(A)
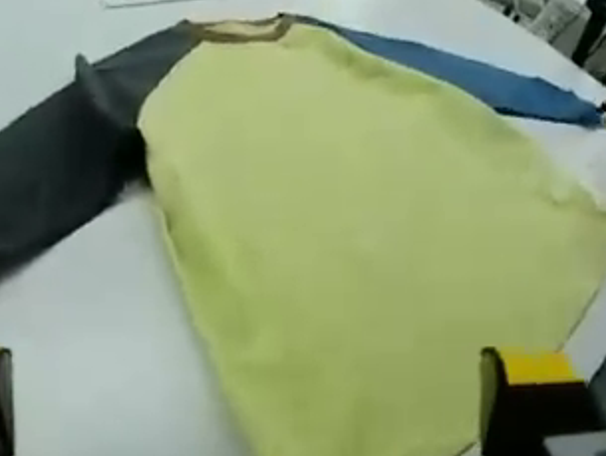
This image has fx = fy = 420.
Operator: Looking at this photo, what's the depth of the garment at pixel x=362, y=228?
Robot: about 25.8 cm
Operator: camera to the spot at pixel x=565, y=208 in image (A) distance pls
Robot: about 31.9 cm
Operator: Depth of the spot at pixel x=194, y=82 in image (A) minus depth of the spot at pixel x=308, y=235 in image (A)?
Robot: about 8.1 cm
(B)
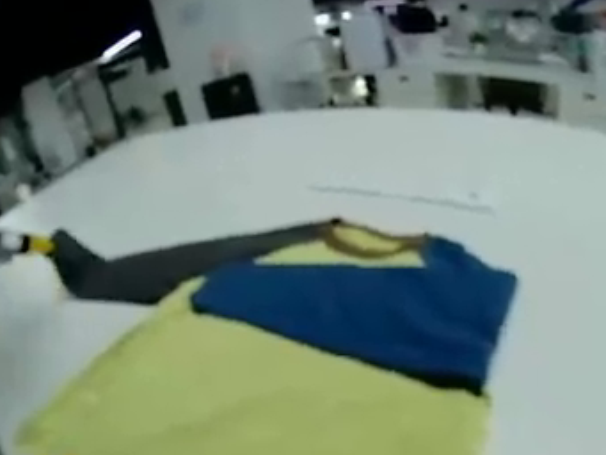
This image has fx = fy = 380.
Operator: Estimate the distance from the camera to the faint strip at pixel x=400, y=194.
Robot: about 53.1 cm
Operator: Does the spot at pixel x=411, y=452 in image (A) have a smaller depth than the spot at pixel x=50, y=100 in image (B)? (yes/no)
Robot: yes
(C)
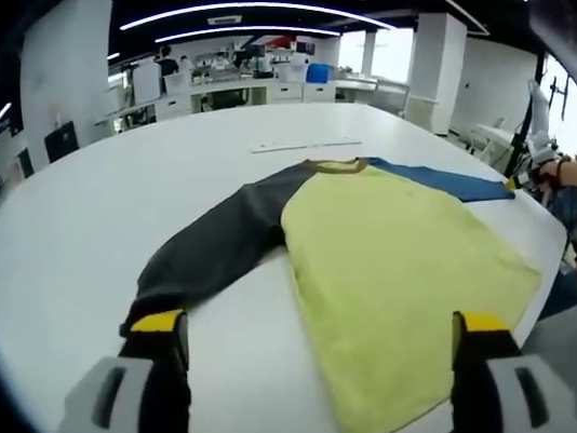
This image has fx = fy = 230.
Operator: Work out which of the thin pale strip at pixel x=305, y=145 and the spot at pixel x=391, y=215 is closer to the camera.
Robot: the spot at pixel x=391, y=215
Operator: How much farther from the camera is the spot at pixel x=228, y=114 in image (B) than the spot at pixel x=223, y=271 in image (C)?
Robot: 253.0 cm
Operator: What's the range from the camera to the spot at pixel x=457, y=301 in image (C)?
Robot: about 19.1 cm
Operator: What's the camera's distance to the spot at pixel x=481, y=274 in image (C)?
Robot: about 21.5 cm
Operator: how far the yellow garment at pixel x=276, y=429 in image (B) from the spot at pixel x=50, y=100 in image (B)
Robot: about 639.6 cm
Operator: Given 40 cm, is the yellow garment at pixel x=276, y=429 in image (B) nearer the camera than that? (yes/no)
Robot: yes
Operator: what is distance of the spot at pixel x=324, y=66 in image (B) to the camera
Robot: about 259.2 cm
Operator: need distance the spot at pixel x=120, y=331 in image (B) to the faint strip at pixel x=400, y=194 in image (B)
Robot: about 41.5 cm
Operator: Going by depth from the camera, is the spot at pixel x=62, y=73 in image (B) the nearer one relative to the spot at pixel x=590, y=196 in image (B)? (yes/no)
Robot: no
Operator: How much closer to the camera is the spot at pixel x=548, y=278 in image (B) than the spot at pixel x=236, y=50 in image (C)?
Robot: 485.7 cm
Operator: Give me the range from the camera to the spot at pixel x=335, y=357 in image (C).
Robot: about 16.3 cm
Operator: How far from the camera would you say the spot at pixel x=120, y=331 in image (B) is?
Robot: about 37.1 cm
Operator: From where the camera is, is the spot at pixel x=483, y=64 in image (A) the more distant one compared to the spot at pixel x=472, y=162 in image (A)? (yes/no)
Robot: yes
